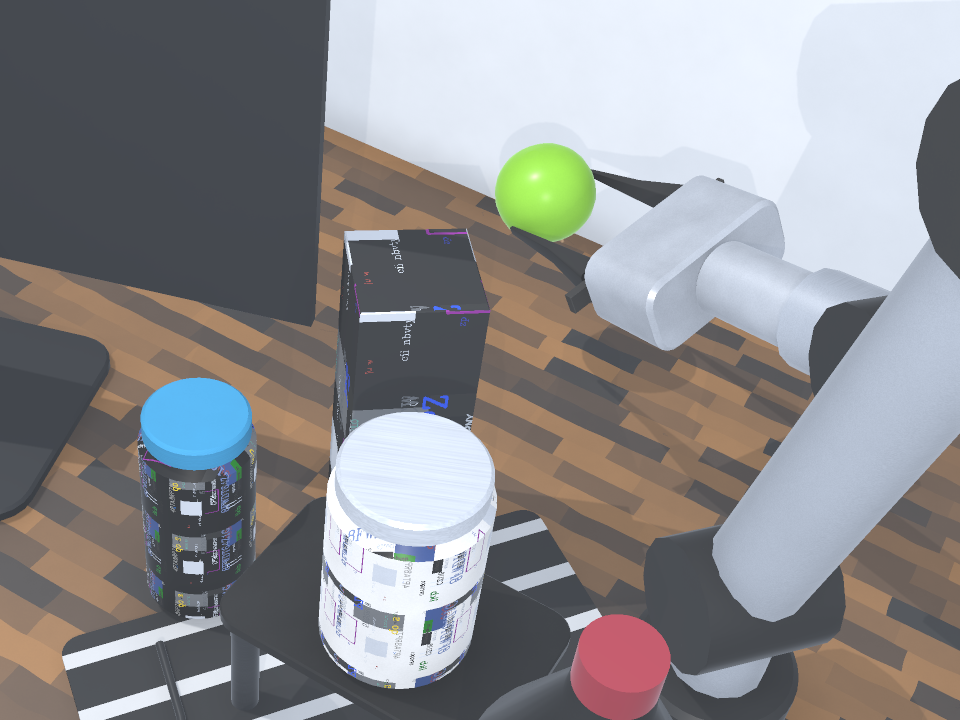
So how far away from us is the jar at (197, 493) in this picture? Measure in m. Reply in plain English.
I'd say 0.720 m.
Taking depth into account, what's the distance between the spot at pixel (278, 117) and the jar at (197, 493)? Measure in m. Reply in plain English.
Estimated: 0.200 m.
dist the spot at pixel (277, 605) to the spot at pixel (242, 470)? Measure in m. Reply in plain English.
Just about 0.074 m.
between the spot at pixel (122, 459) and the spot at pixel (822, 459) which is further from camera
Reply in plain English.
the spot at pixel (122, 459)
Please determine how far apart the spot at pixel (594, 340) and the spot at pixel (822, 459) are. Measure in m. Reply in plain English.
Just about 0.439 m.
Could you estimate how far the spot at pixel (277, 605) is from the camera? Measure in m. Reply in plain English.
Approximately 0.716 m.
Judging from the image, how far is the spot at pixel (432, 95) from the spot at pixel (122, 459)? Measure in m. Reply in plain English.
Close to 0.410 m.
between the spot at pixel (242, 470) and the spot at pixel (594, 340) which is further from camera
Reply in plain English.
The spot at pixel (594, 340) is deeper.
